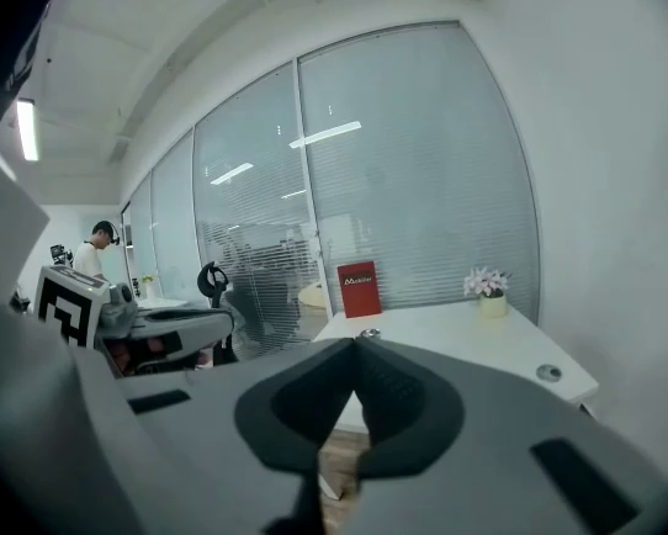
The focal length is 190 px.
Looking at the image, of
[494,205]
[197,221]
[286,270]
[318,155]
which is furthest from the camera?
[197,221]

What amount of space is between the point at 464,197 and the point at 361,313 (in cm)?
70.2

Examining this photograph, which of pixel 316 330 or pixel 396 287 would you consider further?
pixel 316 330

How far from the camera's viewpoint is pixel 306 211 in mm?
935

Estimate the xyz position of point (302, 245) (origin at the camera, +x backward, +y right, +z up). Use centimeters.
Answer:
(-98.6, -16.8, 11.3)

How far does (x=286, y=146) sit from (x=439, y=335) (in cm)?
116.0

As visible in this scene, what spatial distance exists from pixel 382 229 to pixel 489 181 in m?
0.54

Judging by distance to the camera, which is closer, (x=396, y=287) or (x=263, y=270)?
(x=396, y=287)

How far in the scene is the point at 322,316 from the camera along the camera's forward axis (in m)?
1.04

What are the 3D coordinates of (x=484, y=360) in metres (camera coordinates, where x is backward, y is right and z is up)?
(-0.381, 0.388, -0.259)

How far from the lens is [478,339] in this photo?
0.47m

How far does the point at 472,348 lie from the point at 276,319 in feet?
3.53

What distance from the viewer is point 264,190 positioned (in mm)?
1013

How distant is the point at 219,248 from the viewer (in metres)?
1.25

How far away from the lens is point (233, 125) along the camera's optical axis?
102.8 cm

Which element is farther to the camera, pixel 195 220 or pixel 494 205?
pixel 195 220

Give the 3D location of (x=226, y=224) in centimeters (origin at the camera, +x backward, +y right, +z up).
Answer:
(-118.5, -74.8, 27.7)

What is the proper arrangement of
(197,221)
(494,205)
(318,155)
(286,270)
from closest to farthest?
(494,205) < (318,155) < (286,270) < (197,221)

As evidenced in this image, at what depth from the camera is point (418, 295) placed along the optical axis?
82.0 centimetres

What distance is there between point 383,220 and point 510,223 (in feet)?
1.94

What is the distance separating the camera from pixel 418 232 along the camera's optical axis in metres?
0.76

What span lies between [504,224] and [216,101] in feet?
6.99

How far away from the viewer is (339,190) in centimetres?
85.6
